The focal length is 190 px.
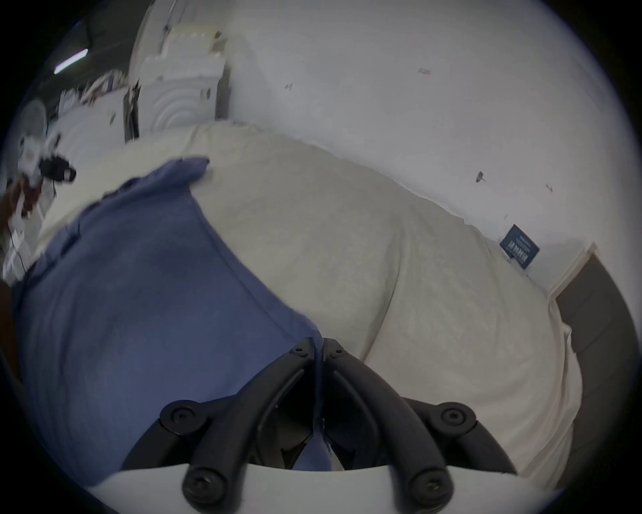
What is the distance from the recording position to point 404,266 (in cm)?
26.6

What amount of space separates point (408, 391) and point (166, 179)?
0.477m

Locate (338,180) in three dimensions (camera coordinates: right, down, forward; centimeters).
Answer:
(4.4, -19.2, 44.8)

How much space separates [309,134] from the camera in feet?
2.615

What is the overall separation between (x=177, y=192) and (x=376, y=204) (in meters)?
0.406

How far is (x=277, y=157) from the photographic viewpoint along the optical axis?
1.593 feet

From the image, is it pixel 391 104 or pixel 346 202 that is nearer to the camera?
pixel 346 202

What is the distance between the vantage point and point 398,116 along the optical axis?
54.6cm

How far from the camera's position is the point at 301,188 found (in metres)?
0.369

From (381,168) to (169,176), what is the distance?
0.717m

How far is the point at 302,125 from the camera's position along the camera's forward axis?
0.795 meters

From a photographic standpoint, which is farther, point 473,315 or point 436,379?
point 473,315

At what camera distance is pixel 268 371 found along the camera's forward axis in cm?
6.7

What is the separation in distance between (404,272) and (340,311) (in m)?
0.123

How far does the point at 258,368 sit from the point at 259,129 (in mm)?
967

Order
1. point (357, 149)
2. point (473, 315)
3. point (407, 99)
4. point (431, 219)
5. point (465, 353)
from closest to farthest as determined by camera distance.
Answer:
point (465, 353)
point (473, 315)
point (431, 219)
point (407, 99)
point (357, 149)

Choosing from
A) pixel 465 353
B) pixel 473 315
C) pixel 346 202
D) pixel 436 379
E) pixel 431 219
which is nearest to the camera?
pixel 436 379

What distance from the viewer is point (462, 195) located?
54.9cm

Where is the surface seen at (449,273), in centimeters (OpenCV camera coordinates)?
(22.5, 2.9, 28.3)

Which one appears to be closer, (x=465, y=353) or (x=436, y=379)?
(x=436, y=379)

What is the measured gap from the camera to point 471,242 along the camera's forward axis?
16.52 inches

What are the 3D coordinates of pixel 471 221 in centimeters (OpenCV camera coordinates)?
(57.3, -13.7, 56.5)

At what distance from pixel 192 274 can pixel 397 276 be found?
10.22 inches
